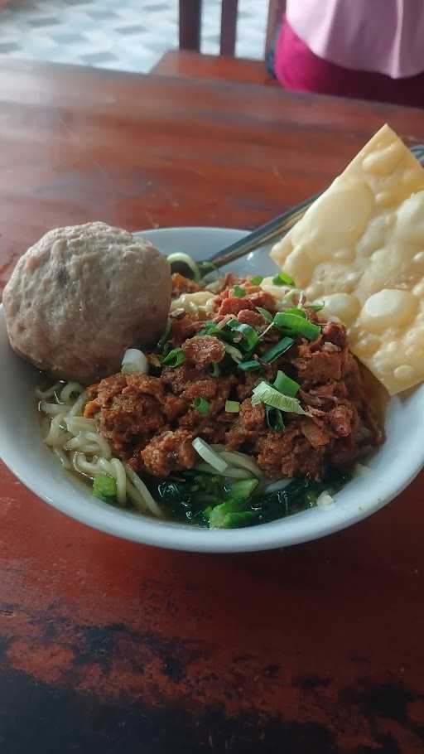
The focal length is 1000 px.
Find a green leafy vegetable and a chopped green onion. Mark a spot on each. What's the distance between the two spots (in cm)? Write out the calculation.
Green leafy vegetable: pixel (236, 499), depth ≈ 37.1 cm
Chopped green onion: pixel (275, 398), depth ≈ 36.6 cm
Offset across the image ≈ 4.0 cm
Depth offset = 37.1 - 36.6 = 0.5 cm
Straight-line distance = √(offset across the image² + depth offset²) = √(4.0² + 0.5²) = 4.0 cm
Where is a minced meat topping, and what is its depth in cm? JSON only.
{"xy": [219, 378], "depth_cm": 38.3}
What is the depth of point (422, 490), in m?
0.395
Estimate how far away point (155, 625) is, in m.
0.345
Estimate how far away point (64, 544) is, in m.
0.369
